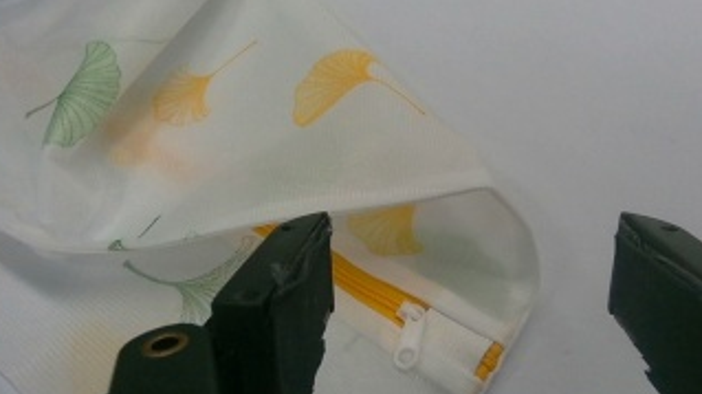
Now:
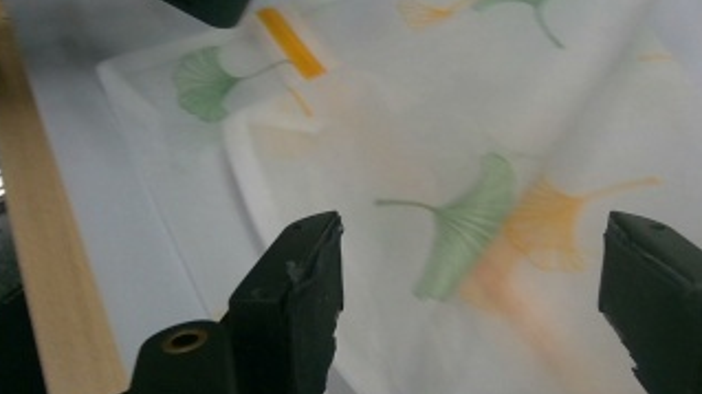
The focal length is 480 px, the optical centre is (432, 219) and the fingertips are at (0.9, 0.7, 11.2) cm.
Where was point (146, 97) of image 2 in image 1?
out of view
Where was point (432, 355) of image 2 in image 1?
[70, 191]
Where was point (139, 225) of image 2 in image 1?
out of view
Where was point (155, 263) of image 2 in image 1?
out of view
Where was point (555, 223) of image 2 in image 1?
[193, 96]
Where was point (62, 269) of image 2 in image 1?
out of view
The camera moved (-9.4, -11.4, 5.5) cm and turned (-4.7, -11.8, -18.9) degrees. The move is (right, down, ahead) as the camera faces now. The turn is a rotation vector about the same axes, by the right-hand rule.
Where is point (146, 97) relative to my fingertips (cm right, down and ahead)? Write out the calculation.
Match in image 1: out of view, so can't triangulate
Depth by eye: about 24.2 cm
Right of the camera: about -14.6 cm
Down from the camera: about -6.2 cm
Offset = (right, down, depth) - fingertips = (-14.6, -6.2, 24.2) - (0.9, 0.7, 11.2) = (-15.5, -6.9, 13.0) cm
Between the fingers? no
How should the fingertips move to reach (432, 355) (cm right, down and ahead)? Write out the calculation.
Match in image 1: (70, 191)
Lens distortion: small
With the camera's turn undone = (70, 191) rotated by (4.7, 11.8, 18.9) degrees = (231, 68)
Disparity in y = 68 - 355 = -287 px
Pixels from centre = 68 - 219 = -151 px
Depth = (focal length * move down - pixels from centre * move ahead) / disparity = (480 * (-11.4) - (-151) * 5.5) / (-287) = (-5472 - (-830.5)) / (-287) = -4641.5 / (-287) = 16.2 cm
Right of the camera = (x - centre x) * depth / focal length = (432 - 432) * 16.2 / 480 = 0.0 cm
Down from the camera = (y - centre y) * depth / focal length = (355 - 219) * 16.2 / 480 = 4.6 cm
Offset = (right, down, depth) - fingertips = (0.0, 4.6, 16.2) - (0.9, 0.7, 11.2) = (-0.9, 3.9, 5.0) cm
Between the fingers? no
